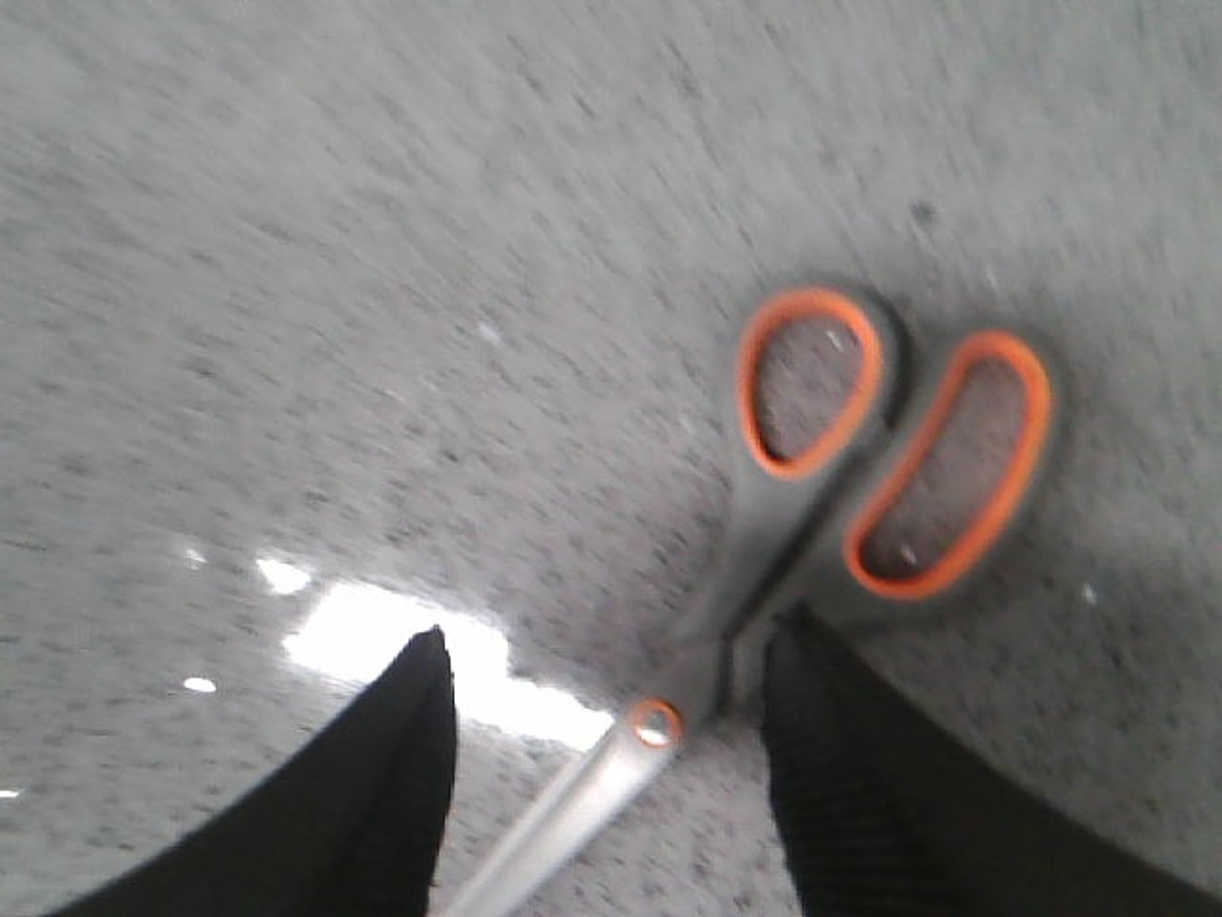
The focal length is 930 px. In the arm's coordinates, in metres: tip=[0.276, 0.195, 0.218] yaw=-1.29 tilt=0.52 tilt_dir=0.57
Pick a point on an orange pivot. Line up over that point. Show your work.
Orange pivot: pixel (653, 723)
Spot straight below the gripper: (690, 632)
Error right in the picture ≈ -0.008 m
Error up in the picture ≈ -0.018 m
Picture right, in the arm's axes = (cos(yaw), sin(yaw)) = (cos(-1.29), sin(-1.29)) = (0.277, -0.961)
Picture up, in the arm's axes = (-sin(yaw), cos(yaw)) = (0.961, 0.277)
Move = error right * picture right + error up * picture up = -0.008 * (0.277, -0.961) + (-0.018) * (0.961, 0.277) = (-0.020, 0.003) m
Target = tip + move = (0.276, 0.195) + (-0.020, 0.003) = (0.256, 0.198) m
Length of the move = sqrt((-0.020)^2 + 0.003^2) = 0.02022 m
Lined up already (within 0.02 m)? 0.02022 >= 0.02, so no
